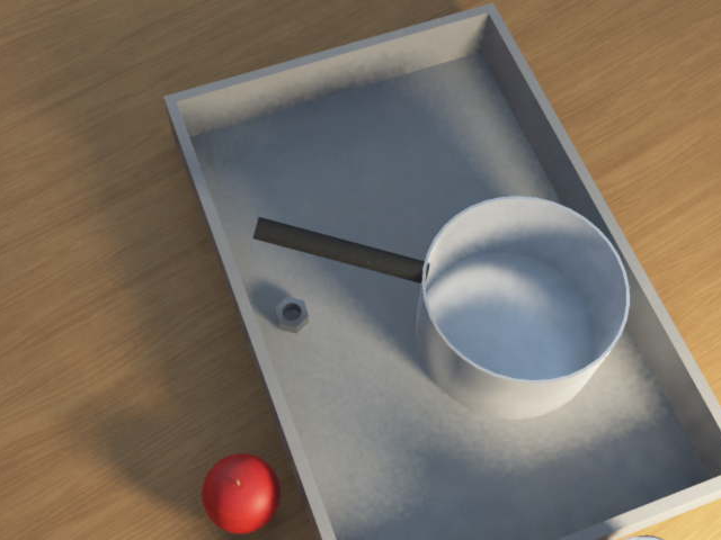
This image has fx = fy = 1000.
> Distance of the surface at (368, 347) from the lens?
Its depth is about 1.055 m.
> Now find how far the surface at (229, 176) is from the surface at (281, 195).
Around 0.065 m, point to point.
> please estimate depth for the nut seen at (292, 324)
It's 1.046 m away.
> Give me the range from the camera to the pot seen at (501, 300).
1.080 m.
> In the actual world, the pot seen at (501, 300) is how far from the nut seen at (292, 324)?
The distance is about 0.227 m.
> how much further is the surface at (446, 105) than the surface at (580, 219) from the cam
My estimate is 0.195 m.
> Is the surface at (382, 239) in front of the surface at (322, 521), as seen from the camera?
no
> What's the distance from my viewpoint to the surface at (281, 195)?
1.135 m.
